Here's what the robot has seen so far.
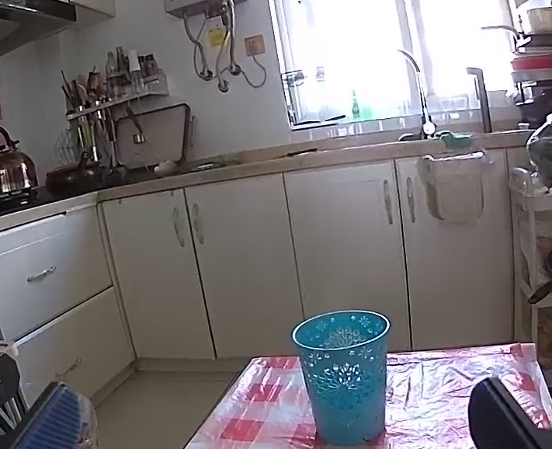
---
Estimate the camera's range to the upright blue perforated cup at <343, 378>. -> 0.58 metres
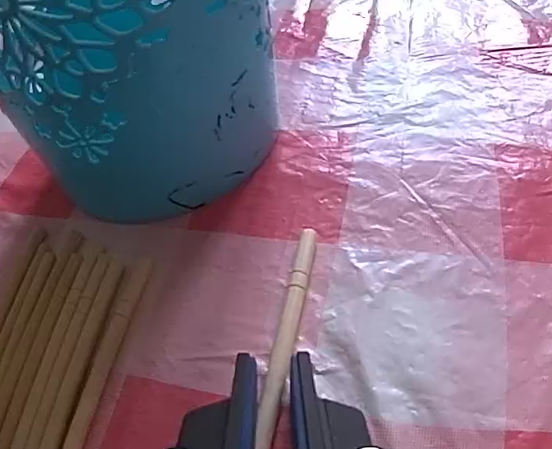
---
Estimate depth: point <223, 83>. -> 0.15 metres
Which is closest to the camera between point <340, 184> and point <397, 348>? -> Point <397, 348>
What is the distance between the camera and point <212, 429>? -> 0.09 metres
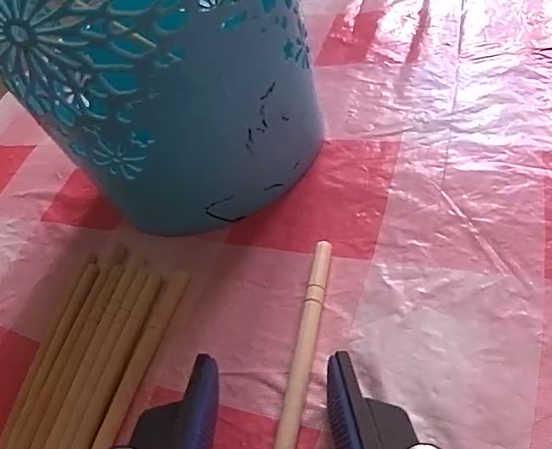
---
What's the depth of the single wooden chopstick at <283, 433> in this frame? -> 0.12 metres
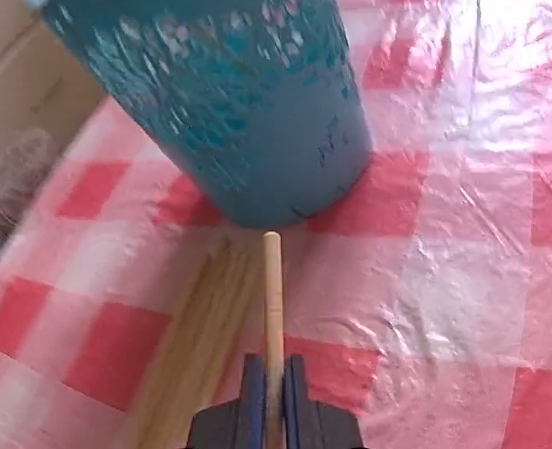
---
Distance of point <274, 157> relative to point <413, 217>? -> 0.07 metres
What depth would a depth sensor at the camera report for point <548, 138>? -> 0.21 metres
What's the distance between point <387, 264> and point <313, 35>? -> 0.10 metres
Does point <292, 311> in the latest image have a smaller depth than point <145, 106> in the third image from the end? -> No
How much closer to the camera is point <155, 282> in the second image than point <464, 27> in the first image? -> 1.74 metres
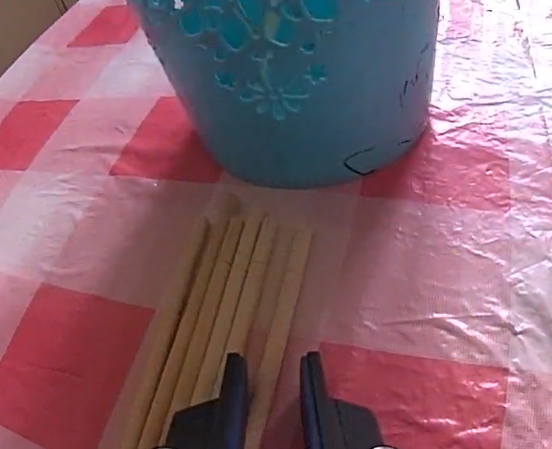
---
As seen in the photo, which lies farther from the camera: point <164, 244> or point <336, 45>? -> Point <164, 244>
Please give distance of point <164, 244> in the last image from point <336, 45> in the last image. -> 0.09 metres
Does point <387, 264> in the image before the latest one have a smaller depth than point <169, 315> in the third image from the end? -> No
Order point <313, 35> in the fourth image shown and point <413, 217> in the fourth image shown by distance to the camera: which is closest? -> Point <313, 35> in the fourth image shown
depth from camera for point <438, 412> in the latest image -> 0.11 metres
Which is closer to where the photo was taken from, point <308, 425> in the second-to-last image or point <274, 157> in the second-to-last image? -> Point <308, 425> in the second-to-last image
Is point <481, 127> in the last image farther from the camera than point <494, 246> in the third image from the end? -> Yes
